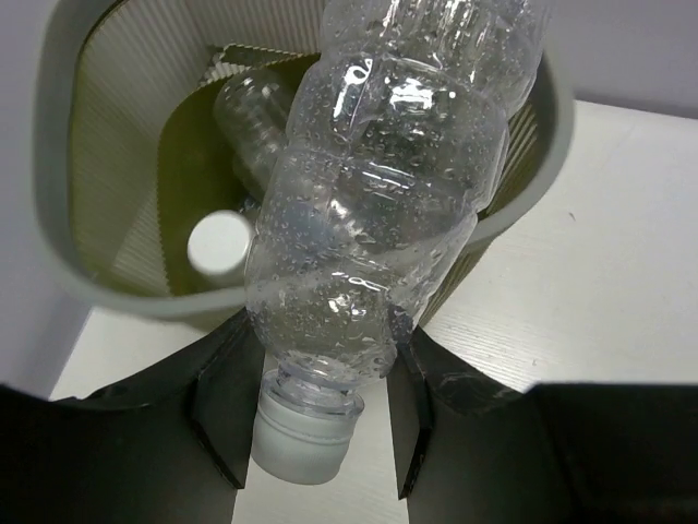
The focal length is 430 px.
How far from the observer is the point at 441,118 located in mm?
112

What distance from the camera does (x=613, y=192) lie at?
0.489m

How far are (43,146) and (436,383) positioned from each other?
0.739ft

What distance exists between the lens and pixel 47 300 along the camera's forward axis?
1.562 ft

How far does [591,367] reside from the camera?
1.395 ft

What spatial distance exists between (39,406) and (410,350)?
0.256 feet

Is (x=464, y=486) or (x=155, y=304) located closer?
(x=464, y=486)

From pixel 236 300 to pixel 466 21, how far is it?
0.135 m

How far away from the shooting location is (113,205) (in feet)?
0.862

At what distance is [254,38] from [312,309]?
0.616 metres

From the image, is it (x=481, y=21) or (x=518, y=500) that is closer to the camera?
(x=518, y=500)

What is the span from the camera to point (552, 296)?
1.490 ft

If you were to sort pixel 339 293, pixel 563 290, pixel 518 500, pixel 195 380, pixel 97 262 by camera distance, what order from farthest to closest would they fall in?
pixel 563 290 → pixel 97 262 → pixel 339 293 → pixel 195 380 → pixel 518 500

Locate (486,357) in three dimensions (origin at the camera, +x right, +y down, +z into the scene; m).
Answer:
(0.150, 0.094, 0.439)

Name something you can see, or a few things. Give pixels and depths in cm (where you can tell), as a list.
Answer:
- olive-green mesh bin (67, 273)
- white cap (218, 243): 28.0 cm
- clear crinkled plastic bottle (382, 186)

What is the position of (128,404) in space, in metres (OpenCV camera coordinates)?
(-0.030, 0.020, 0.060)

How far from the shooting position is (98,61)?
0.886 feet

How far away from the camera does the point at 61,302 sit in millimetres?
493
